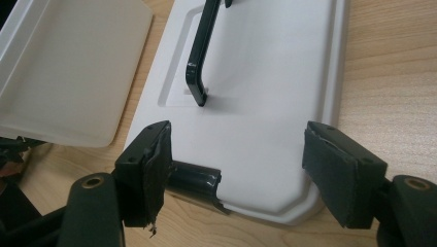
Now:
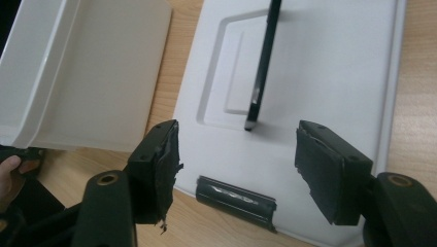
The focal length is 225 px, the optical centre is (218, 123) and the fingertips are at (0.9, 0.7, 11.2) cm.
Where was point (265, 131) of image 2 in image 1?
[216, 104]
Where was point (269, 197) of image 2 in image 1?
[215, 168]
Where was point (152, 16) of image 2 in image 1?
[130, 18]
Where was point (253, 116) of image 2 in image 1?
[198, 88]
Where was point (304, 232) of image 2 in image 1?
[247, 202]
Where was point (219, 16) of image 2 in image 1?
[186, 9]
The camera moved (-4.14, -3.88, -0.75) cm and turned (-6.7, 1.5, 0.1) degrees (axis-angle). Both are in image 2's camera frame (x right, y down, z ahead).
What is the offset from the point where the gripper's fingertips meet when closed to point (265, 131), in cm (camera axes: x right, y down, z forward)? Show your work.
Same point in image 1: (216, 104)
Lens distortion: small
Corrected for the turn = (216, 104) rotated by (6.7, -1.5, -0.1) degrees = (210, 77)
Parallax in x = 210 − 265 = -55 px
Pixels from centre = 210 − 218 = -8 px
Depth = (focal length × move right − pixels from centre × move ahead) ÷ parallax = (225 × (-4.14) − (-8) × (-0.75)) ÷ (-55) = (-931.5 − 6) ÷ (-55) = -937.5 ÷ (-55) = 17.0 cm
Right of the camera = (x − centre x) × depth ÷ focal length = (265 − 218) × 17.0 ÷ 225 = 3.6 cm
Down from the camera = (y − centre y) × depth ÷ focal length = (131 − 123) × 17.0 ÷ 225 = 0.6 cm
Offset = (right, down, depth) − fingertips = (3.6, 0.6, 17.0) − (0.9, 0.7, 11.2) = (2.7, -0.1, 5.8) cm
Between the fingers? no
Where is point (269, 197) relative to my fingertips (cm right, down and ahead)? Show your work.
Same point in image 1: (215, 168)
Lens distortion: small
Corrected for the turn = (215, 168) rotated by (6.7, -1.5, -0.1) degrees = (209, 141)
Parallax in x = 209 − 269 = -60 px
Pixels from centre = 209 − 218 = -9 px
Depth = (focal length × move right − pixels from centre × move ahead) ÷ parallax = (225 × (-4.14) − (-9) × (-0.75)) ÷ (-60) = (-931.5 − 6.75) ÷ (-60) = -938.25 ÷ (-60) = 15.6 cm
Right of the camera = (x − centre x) × depth ÷ focal length = (269 − 218) × 15.6 ÷ 225 = 3.5 cm
Down from the camera = (y − centre y) × depth ÷ focal length = (197 − 123) × 15.6 ÷ 225 = 5.1 cm
Offset = (right, down, depth) − fingertips = (3.5, 5.1, 15.6) − (0.9, 0.7, 11.2) = (2.6, 4.4, 4.4) cm
Between the fingers? no
